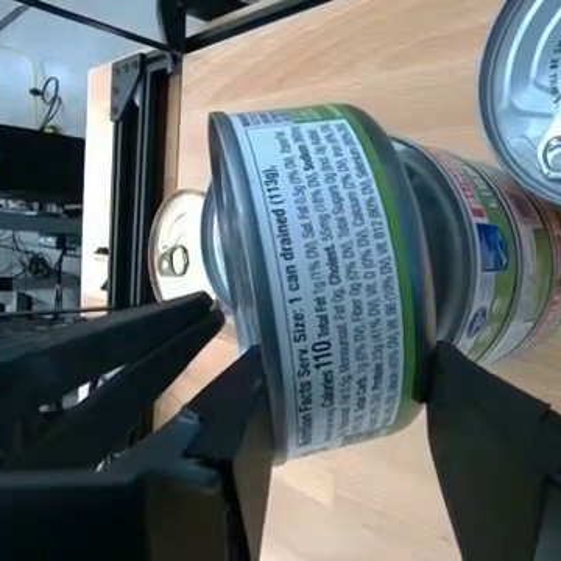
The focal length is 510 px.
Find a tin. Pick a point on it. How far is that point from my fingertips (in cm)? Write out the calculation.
Where the fingertips would meet: pixel (355, 368), depth ~ 10.9 cm
Tin: pixel (317, 211), depth ~ 9.2 cm
Forward = object depth - fingertip depth = 9.2 - 10.9 = -1.7 cm
Right of the fingertips ~ -0.9 cm
Down from the fingertips ~ -3.1 cm
Total distance = sqrt(forward**2 + right**2 + down**2) = sqrt((-1.7)**2 + (-0.9)**2 + (-3.1)**2) = 3.6 cm
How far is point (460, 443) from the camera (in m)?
0.083
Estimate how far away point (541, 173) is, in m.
0.145
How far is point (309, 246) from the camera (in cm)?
9.0
